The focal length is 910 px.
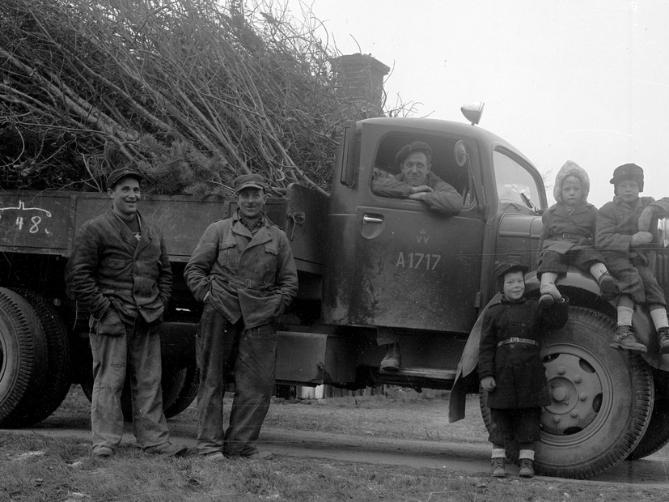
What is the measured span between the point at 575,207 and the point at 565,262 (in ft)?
1.10

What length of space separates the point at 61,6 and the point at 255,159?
6.17ft

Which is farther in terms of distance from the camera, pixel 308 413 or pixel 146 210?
pixel 308 413

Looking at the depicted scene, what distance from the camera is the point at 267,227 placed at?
227 inches

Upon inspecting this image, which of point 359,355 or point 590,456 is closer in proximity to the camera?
point 590,456

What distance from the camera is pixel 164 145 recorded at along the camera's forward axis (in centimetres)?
672

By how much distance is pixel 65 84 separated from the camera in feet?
22.7

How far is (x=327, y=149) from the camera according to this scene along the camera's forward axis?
6838 millimetres

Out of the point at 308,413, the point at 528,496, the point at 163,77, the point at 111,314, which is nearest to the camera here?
the point at 528,496

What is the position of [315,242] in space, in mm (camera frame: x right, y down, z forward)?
(-129, -57, 6077)

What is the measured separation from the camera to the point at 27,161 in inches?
265

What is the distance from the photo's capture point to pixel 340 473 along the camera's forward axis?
17.0 ft

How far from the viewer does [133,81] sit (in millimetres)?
6895

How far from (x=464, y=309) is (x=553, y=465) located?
111 centimetres

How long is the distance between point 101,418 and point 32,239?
1.57 m

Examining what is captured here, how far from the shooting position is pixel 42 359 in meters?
6.54

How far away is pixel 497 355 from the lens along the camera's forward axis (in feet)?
17.4

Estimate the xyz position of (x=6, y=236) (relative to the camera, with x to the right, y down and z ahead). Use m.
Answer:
(-2.35, -0.11, 6.62)

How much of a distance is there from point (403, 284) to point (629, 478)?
5.97ft

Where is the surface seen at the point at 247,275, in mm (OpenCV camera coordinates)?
(-546, 154, 5710)

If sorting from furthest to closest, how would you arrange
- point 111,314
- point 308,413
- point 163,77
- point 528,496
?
point 308,413 > point 163,77 > point 111,314 > point 528,496

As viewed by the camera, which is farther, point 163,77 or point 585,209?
point 163,77

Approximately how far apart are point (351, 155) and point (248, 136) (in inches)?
45.3
